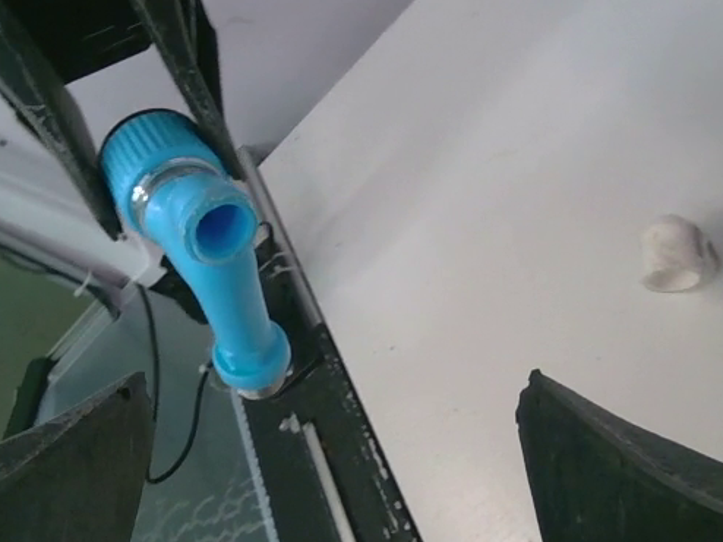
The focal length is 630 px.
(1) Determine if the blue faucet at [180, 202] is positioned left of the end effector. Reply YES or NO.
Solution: YES.
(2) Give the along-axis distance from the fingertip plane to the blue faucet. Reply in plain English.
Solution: 0.057 metres more.
